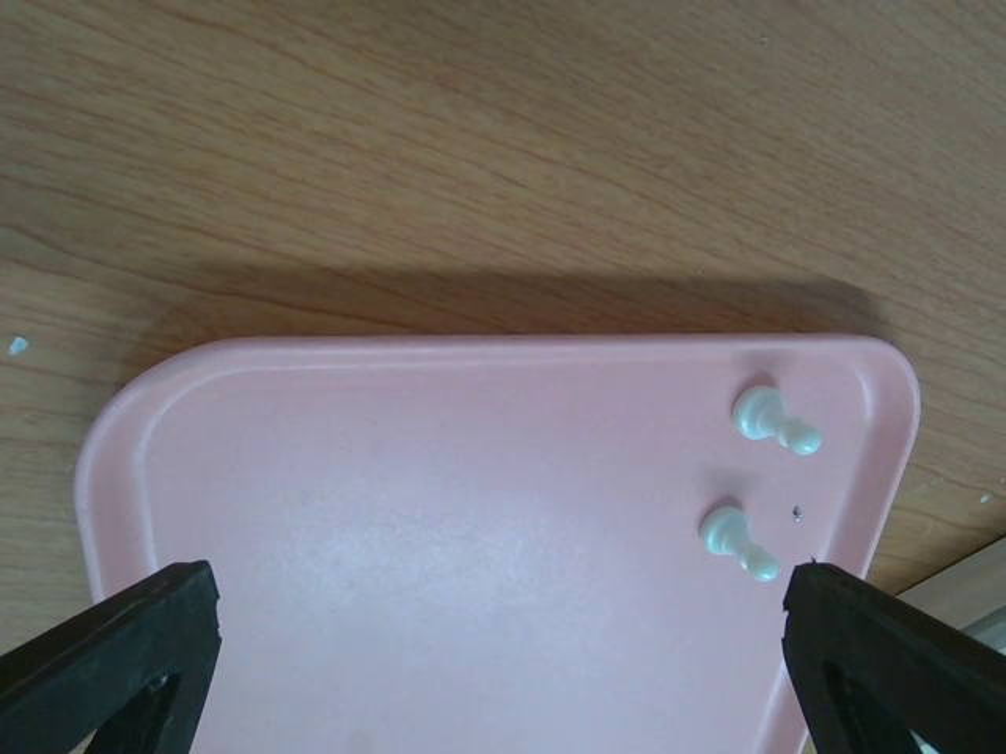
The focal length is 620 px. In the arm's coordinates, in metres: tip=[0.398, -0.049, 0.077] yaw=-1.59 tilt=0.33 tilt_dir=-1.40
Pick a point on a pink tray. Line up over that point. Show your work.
Pink tray: at (445, 527)
Spot straight below the gripper: (421, 434)
Gap right in the image: about 0.006 m
Gap up in the image: about -0.028 m
Image right, in the arm's axes = (cos(yaw), sin(yaw)) = (cos(-1.59), sin(-1.59)) = (-0.019, -1.000)
Image up, in the arm's axes = (-sin(yaw), cos(yaw)) = (1.000, -0.019)
Move = gap right * image right + gap up * image up = 0.006 * (-0.019, -1.000) + (-0.028) * (1.000, -0.019) = (-0.028, -0.005) m
Target = tip + move = (0.398, -0.049) + (-0.028, -0.005) = (0.370, -0.054) m
Distance to move = sqrt((-0.028)^2 + (-0.005)^2) = 0.028 m
Lined up before the move (within 0.02 m)? 0.028 >= 0.02, so no
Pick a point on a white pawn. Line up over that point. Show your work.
White pawn: at (760, 415)
Spot straight below the gripper: (421, 434)
Gap right in the image: about 0.095 m
Gap up in the image: about -0.006 m (as if seen from straight overhead; perspective puts the point's pixel above the landing spot)
Image right, in the arm's axes = (cos(yaw), sin(yaw)) = (cos(-1.59), sin(-1.59)) = (-0.019, -1.000)
Image up, in the arm's axes = (-sin(yaw), cos(yaw)) = (1.000, -0.019)
Move = gap right * image right + gap up * image up = 0.095 * (-0.019, -1.000) + (-0.006) * (1.000, -0.019) = (-0.008, -0.095) m
Target = tip + move = (0.398, -0.049) + (-0.008, -0.095) = (0.390, -0.144) m
Distance to move = sqrt((-0.008)^2 + (-0.095)^2) = 0.095 m
Lined up before the move (within 0.02 m)? 0.095 >= 0.02, so no
